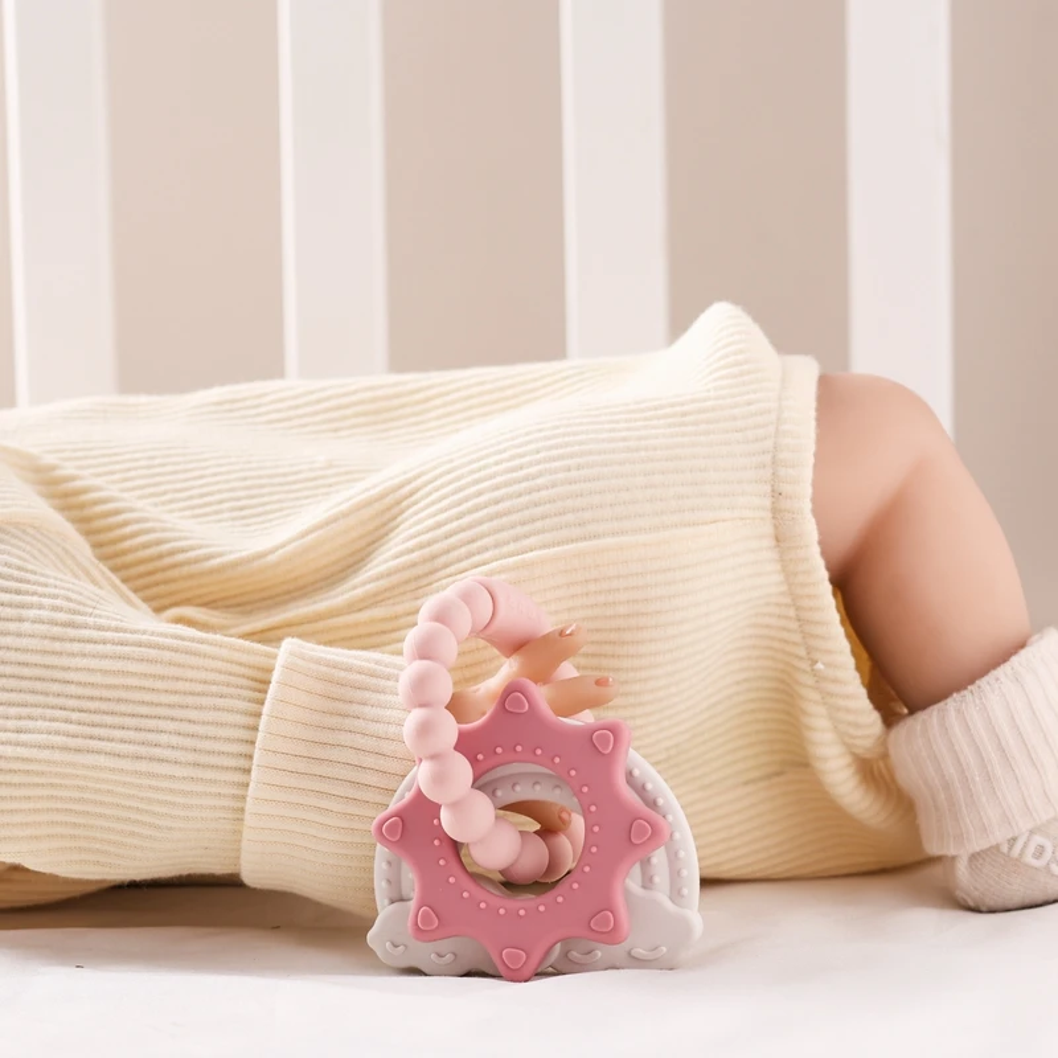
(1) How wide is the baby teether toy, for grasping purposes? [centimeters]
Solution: Somewhere near 7.6 cm.
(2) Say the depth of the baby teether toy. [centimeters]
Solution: 51.2 cm from the camera.
